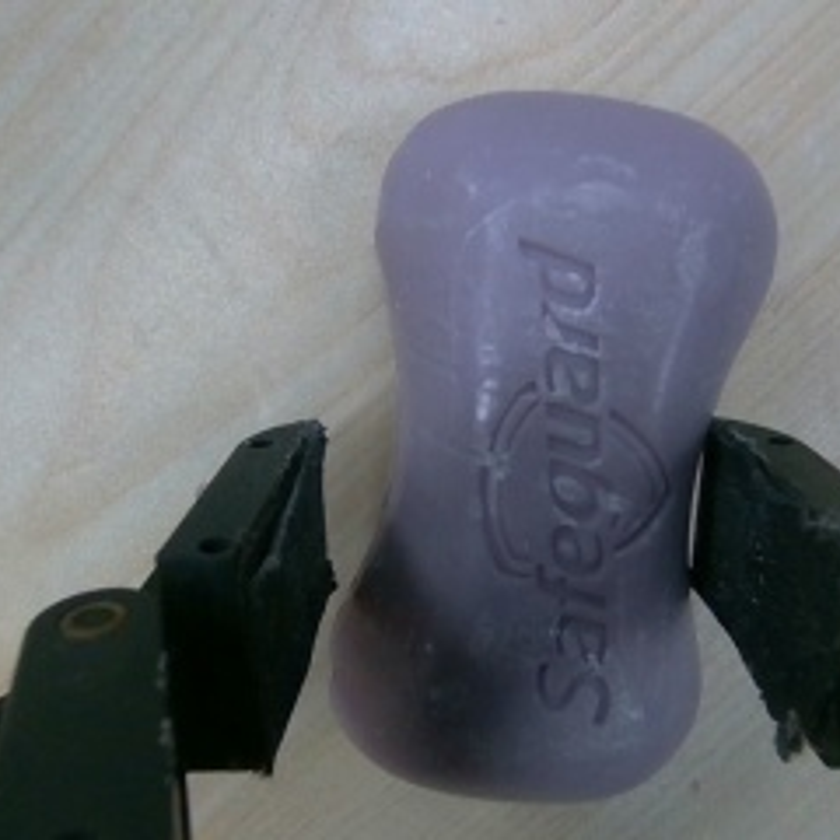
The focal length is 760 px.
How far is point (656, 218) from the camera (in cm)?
7.3
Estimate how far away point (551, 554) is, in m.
0.08
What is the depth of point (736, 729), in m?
0.13
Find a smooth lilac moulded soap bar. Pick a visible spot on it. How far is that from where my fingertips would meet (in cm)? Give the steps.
Where the fingertips would meet: pixel (516, 471), depth ≈ 11.4 cm
Smooth lilac moulded soap bar: pixel (579, 218), depth ≈ 7.3 cm
Forward = object depth − fingertip depth = 7.3 − 11.4 = -4.1 cm
Right of the fingertips ≈ 0.3 cm
Down from the fingertips ≈ -2.7 cm
Distance = √(forward² + right² + down²) = √((-4.1)² + 0.3² + (-2.7)²) = 4.9 cm
